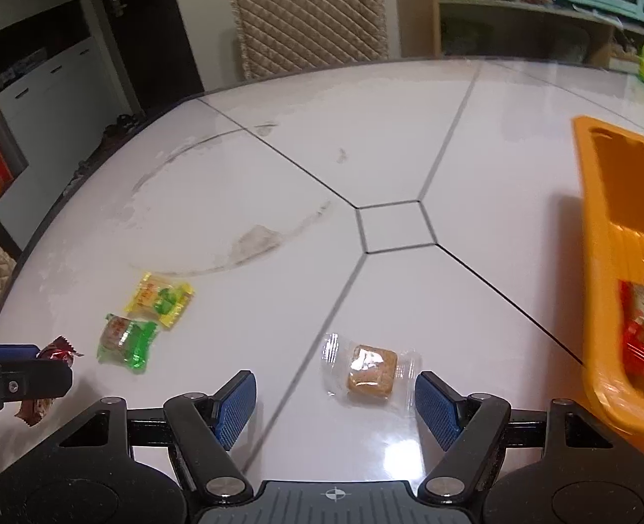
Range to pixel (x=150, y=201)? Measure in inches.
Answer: 12.4 inches.
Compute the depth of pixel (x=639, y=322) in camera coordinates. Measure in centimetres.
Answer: 12.3 centimetres.
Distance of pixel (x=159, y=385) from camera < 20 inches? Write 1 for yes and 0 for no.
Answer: 1
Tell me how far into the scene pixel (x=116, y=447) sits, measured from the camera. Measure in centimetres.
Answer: 6.1 centimetres.
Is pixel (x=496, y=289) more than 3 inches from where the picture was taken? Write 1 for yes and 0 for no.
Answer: 1
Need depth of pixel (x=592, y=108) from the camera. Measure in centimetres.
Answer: 34.3 centimetres.
